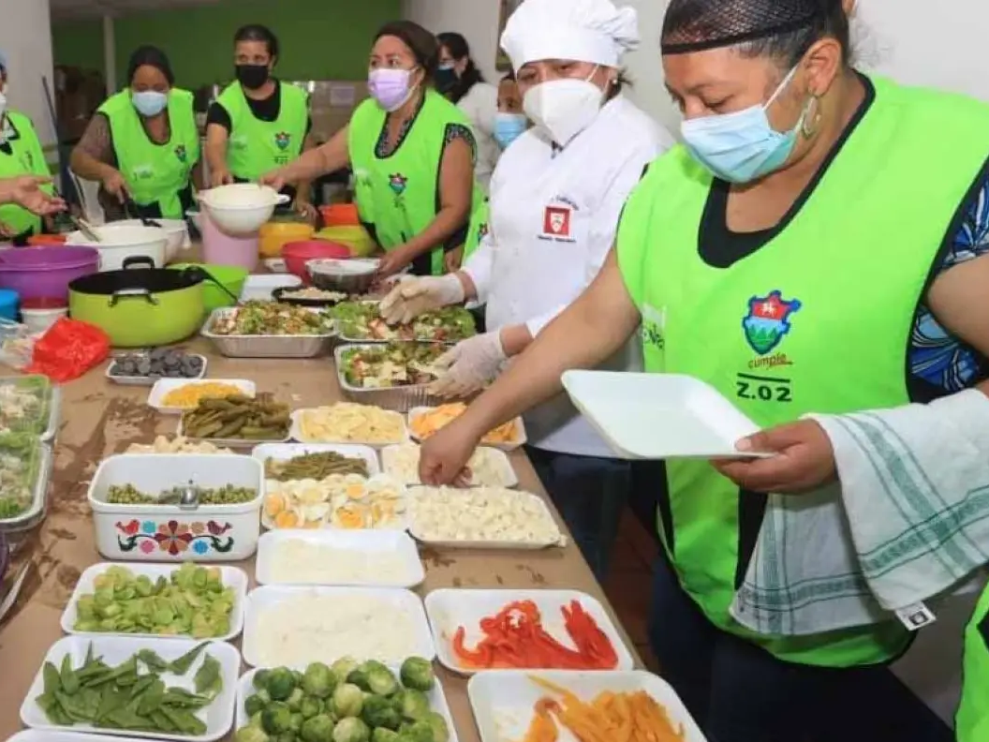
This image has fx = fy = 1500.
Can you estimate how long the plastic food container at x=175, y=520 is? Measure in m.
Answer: around 0.20 meters
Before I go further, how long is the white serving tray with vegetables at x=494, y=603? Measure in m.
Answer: around 0.22 meters
